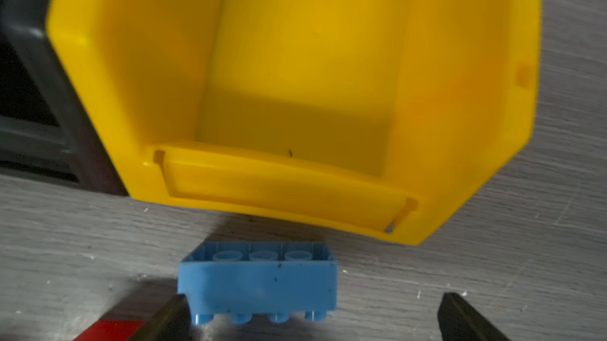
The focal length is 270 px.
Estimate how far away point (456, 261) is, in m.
0.149
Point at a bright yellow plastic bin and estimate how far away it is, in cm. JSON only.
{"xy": [283, 185], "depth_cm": 9.9}
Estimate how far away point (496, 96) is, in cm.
7.7
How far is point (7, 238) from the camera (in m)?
0.127
